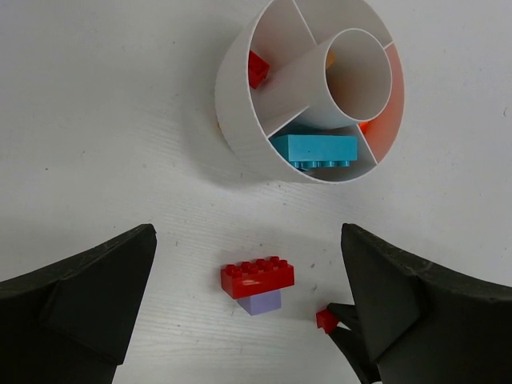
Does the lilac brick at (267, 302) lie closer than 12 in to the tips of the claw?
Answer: Yes.
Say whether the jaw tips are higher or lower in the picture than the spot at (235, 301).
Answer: Higher.
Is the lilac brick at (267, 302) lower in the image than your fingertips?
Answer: Yes.
